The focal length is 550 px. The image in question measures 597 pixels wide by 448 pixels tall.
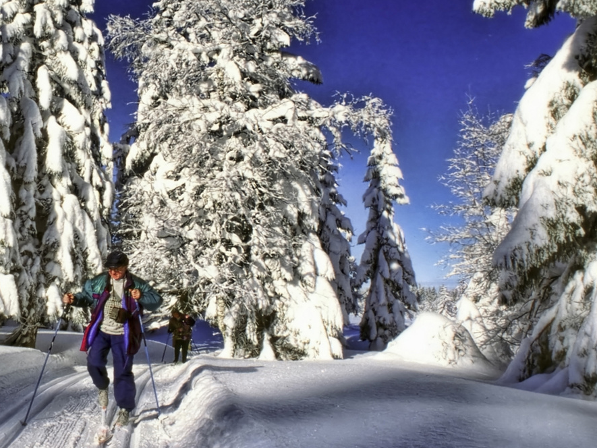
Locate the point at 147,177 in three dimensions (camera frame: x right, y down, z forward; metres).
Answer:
(-4.34, -1.31, 15.24)

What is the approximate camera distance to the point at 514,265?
8985 millimetres

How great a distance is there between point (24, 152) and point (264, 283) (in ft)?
29.9

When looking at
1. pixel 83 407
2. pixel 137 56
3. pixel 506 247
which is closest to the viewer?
pixel 83 407

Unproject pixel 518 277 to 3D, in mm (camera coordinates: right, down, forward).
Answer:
(3187, 757, 9318)

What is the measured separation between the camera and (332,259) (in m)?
23.4

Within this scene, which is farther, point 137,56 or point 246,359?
point 137,56

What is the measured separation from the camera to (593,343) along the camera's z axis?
8262mm

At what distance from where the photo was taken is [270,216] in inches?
563

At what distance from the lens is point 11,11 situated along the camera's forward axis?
654 inches

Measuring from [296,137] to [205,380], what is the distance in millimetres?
7219

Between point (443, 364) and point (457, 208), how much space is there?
1166cm

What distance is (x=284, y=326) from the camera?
48.2ft

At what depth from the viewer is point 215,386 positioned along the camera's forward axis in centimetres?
766

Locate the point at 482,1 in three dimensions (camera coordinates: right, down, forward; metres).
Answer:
(2.65, -3.33, 8.68)

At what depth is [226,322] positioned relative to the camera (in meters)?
14.0

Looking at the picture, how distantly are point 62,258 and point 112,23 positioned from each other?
7990mm

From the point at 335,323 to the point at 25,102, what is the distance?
11945 mm

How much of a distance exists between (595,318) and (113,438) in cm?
632

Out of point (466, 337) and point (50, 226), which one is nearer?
point (466, 337)

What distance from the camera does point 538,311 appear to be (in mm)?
11906

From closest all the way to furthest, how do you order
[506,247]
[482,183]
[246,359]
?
1. [506,247]
2. [246,359]
3. [482,183]

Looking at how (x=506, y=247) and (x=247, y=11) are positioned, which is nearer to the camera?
(x=506, y=247)
